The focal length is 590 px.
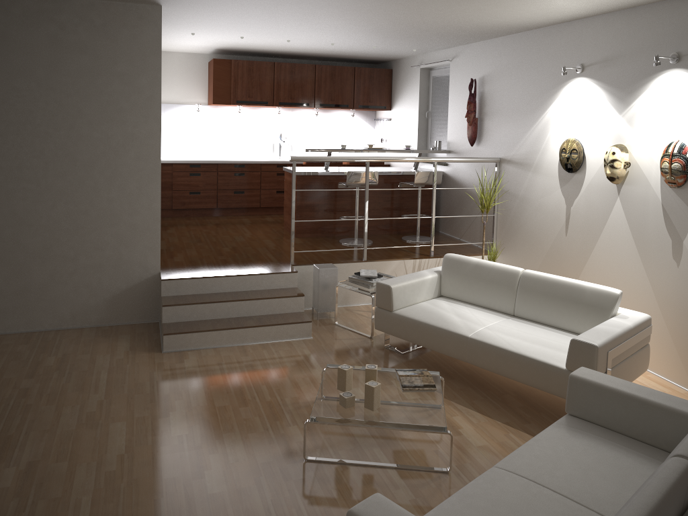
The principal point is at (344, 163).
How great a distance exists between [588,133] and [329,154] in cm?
299

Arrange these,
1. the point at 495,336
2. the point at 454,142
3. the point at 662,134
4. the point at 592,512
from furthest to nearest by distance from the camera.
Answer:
the point at 454,142 → the point at 662,134 → the point at 495,336 → the point at 592,512

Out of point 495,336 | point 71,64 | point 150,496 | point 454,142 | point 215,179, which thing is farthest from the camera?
point 215,179

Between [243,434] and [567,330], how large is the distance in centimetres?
234

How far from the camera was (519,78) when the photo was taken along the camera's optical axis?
603cm

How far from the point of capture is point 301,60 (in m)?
9.24

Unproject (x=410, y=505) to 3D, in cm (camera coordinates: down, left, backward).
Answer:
(165, -32, -283)

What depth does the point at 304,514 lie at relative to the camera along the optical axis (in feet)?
9.02

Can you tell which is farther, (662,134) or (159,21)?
(159,21)

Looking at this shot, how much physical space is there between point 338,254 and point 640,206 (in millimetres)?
2902

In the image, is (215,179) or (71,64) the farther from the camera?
(215,179)

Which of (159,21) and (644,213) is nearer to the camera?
(644,213)

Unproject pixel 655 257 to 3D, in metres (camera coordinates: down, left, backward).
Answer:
(0.71, -2.35, -4.44)

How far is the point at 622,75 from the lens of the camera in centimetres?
475

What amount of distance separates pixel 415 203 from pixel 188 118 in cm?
365

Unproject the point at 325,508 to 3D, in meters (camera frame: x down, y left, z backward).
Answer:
(1.64, 0.09, -2.80)

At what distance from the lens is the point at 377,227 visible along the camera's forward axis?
289 inches

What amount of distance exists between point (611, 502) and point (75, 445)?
273 centimetres

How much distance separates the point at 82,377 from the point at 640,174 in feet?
14.4

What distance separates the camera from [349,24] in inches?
229

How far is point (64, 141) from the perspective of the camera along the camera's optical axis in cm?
494

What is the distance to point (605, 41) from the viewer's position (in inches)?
194

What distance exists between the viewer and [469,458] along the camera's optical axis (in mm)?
3249
